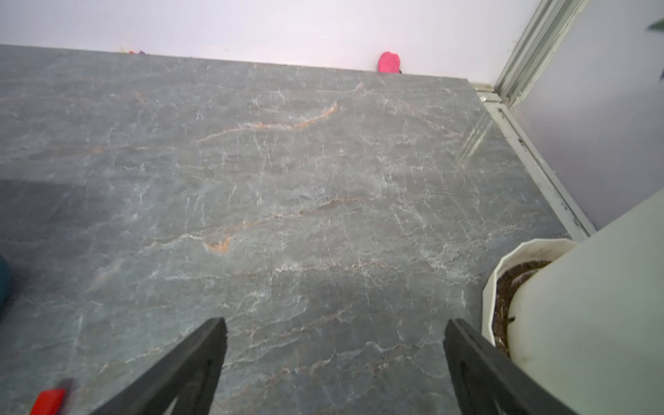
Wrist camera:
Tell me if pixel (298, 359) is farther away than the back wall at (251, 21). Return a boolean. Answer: false
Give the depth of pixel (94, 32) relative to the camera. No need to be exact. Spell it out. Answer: thirty-five centimetres
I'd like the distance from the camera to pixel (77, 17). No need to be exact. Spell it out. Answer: thirty-four centimetres
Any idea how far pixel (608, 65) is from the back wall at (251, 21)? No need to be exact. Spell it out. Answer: forty-six centimetres
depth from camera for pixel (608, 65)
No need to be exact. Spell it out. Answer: twenty-eight centimetres
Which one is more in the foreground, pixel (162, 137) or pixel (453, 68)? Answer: pixel (162, 137)
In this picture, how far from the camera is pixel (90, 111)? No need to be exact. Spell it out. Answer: twenty-seven centimetres
